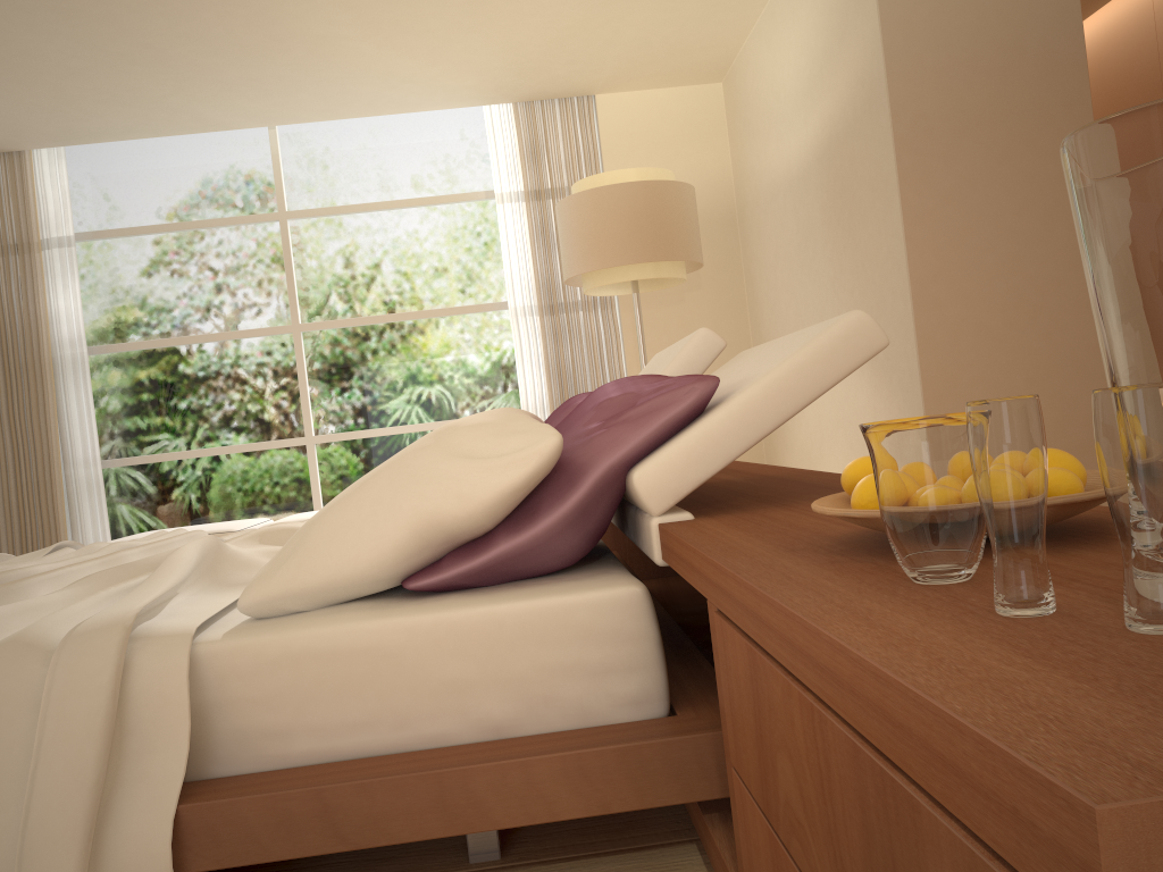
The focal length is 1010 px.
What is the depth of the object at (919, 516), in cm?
87.6
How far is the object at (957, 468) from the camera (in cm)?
111.9
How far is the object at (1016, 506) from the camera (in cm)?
72.1
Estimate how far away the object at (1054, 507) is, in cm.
110.3
